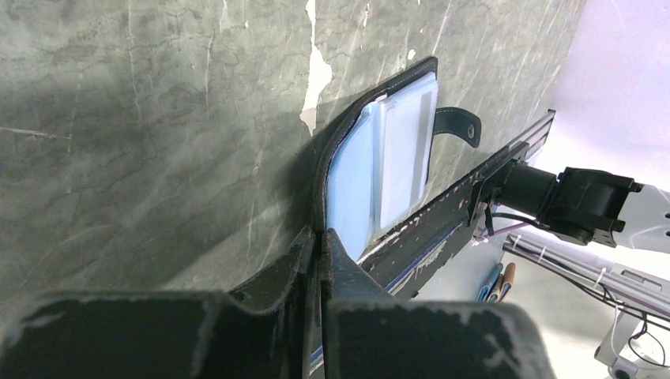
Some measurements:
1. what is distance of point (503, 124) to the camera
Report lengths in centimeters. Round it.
42
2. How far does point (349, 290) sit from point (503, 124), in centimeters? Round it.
41
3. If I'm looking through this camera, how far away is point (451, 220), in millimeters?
392
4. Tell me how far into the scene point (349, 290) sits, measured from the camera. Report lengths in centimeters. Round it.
8
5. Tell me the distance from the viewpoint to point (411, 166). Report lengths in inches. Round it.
9
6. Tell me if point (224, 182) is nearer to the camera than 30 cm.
Yes
